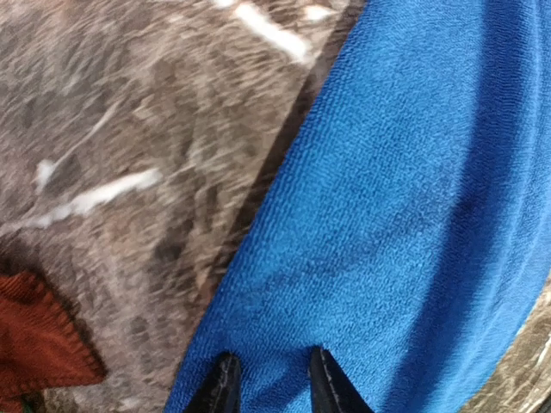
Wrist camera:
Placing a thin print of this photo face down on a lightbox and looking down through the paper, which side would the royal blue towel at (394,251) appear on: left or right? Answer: left
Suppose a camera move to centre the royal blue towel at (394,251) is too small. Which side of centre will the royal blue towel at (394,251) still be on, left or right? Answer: right
